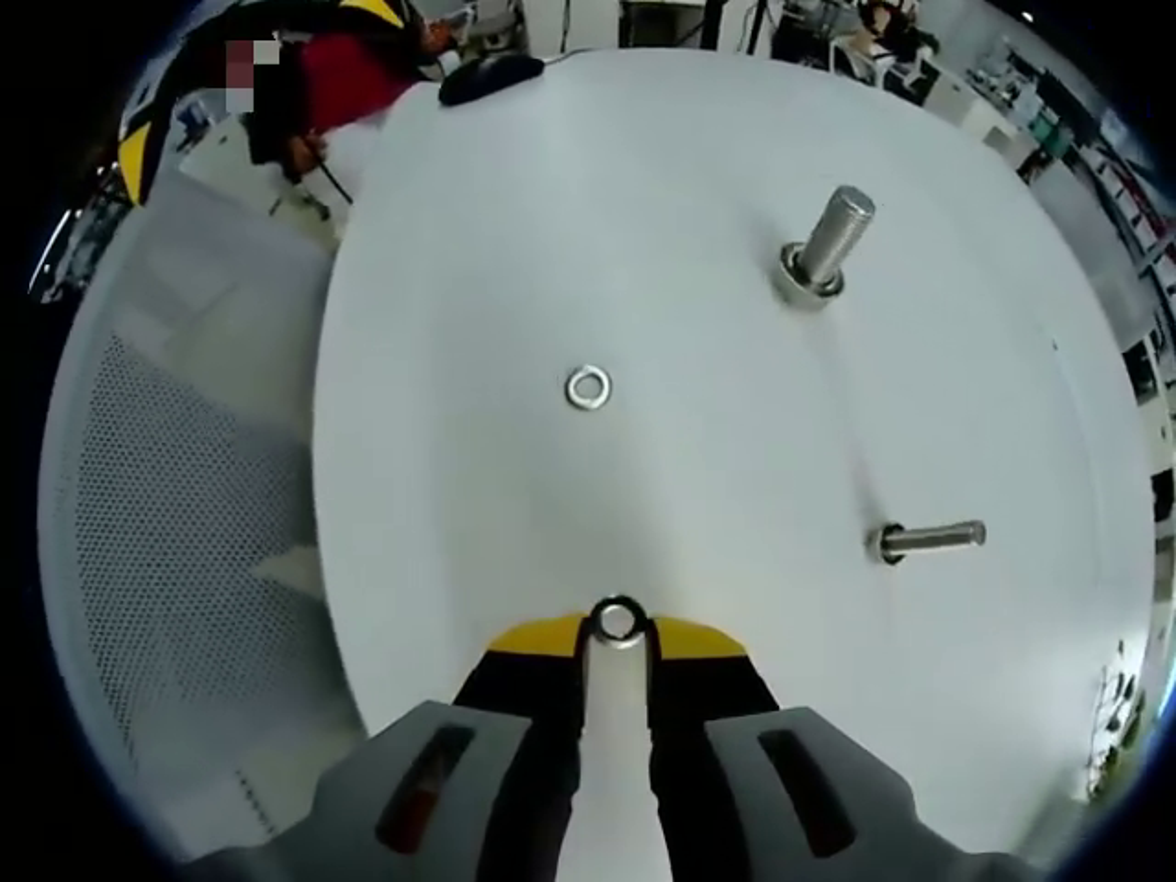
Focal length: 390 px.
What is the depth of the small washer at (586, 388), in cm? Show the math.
Actual size ≈ 1.9 cm
Edges: (571, 404), (604, 372)
Size in the image = sqrt((604 - 571)^2 + (404 - 372)^2) = 46 px
Depth = focal length * actual size / size in the image = 390 * 1.9 / 46 = 16.1 cm
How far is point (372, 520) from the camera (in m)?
0.145
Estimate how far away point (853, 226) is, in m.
0.112
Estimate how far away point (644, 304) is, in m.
0.166
